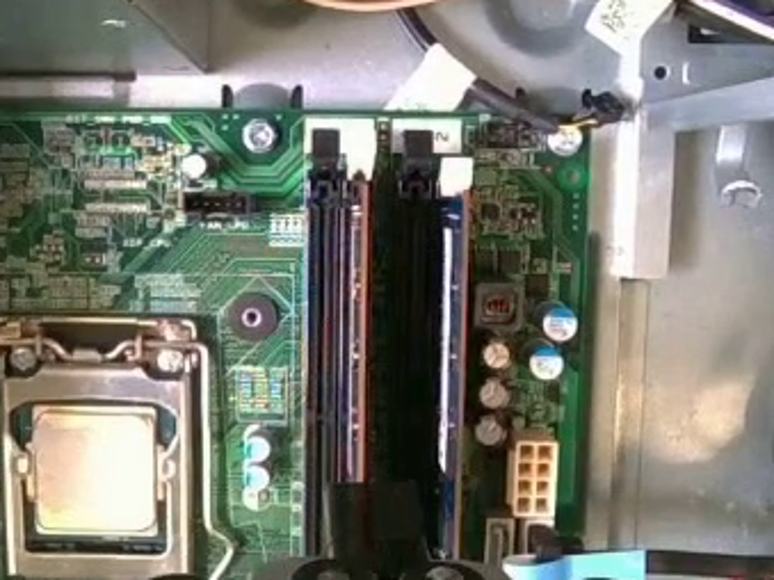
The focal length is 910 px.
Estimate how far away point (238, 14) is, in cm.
22.1
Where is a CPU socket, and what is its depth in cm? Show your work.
Position in the image: (103, 398)
Edge pixels: (3, 450), (204, 450)
Apparent size = 204 - 3 = 201 px
Physical size ≈ 4.9 cm
Depth = focal length × physical size / apparent size = 910 × 4.9 / 201 = 22.2 cm
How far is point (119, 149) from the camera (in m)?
0.216
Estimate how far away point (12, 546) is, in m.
0.223
